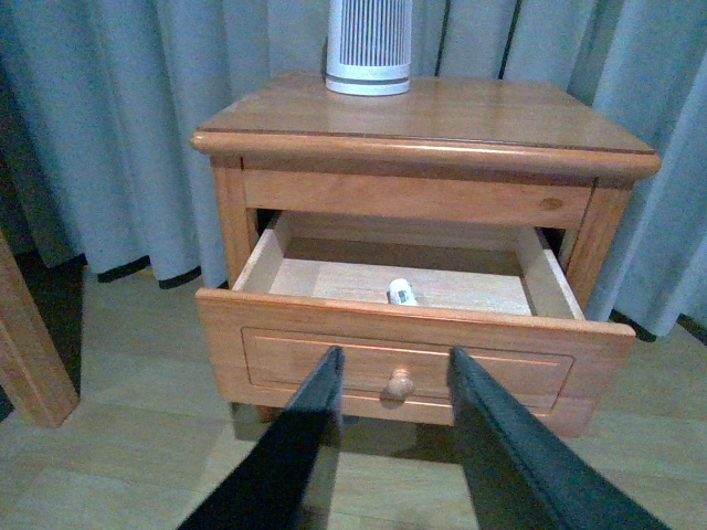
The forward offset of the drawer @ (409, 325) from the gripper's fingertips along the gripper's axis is 22.4 cm.
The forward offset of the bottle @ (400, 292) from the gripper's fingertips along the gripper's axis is 36.3 cm.
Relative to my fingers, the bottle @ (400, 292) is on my right.
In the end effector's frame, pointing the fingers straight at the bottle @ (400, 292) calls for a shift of 4.8 cm right and 21.3 cm down.
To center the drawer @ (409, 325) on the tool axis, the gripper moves 3.9 cm right and 15.7 cm down.
